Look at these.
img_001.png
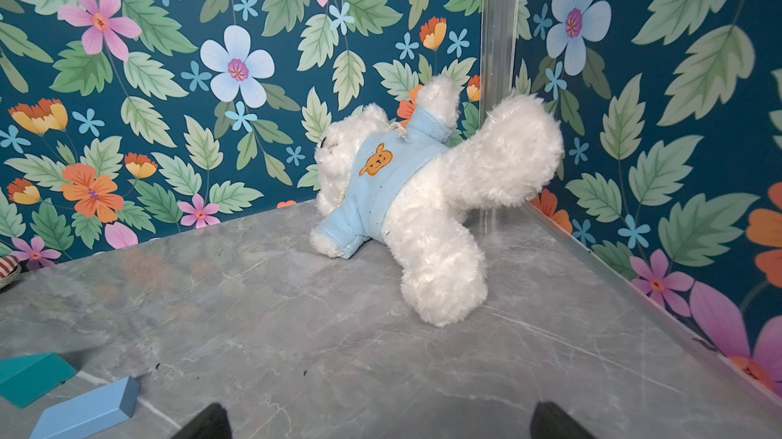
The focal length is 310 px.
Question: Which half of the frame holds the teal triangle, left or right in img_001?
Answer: left

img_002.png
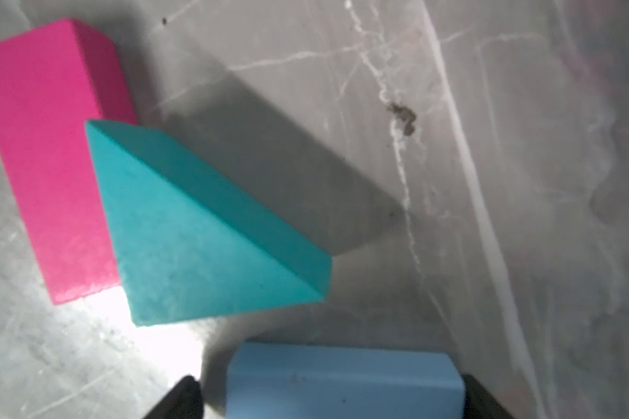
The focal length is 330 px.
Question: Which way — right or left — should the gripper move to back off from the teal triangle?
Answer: right

